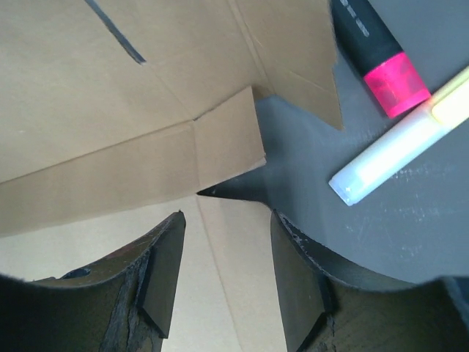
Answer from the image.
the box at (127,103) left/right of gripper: left
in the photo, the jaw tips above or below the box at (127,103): below
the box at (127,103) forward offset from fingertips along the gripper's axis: 93 millimetres
